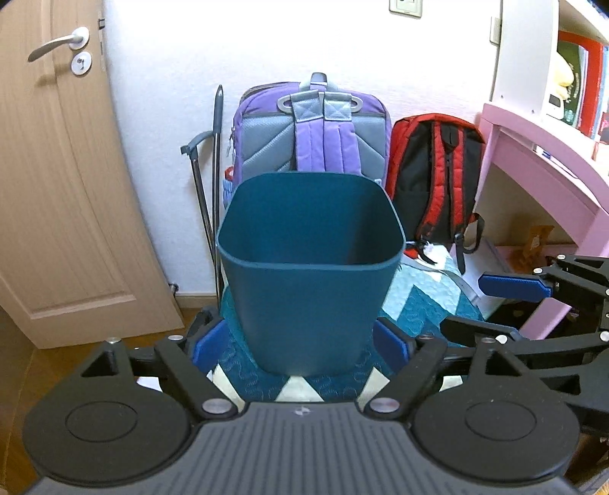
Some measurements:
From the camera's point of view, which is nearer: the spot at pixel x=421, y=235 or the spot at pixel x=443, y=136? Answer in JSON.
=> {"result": "spot at pixel x=443, y=136"}
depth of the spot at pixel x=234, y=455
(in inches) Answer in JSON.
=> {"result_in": 1.7}
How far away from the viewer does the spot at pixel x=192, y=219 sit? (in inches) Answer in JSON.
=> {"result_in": 31.8}
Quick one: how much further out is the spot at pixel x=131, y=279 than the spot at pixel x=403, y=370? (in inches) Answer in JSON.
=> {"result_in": 28.1}
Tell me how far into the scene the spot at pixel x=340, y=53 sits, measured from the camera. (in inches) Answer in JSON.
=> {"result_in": 20.9}
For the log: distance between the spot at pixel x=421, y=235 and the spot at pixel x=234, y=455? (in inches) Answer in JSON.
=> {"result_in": 29.0}
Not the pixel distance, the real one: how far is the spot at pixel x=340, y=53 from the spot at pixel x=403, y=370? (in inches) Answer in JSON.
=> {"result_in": 26.6}
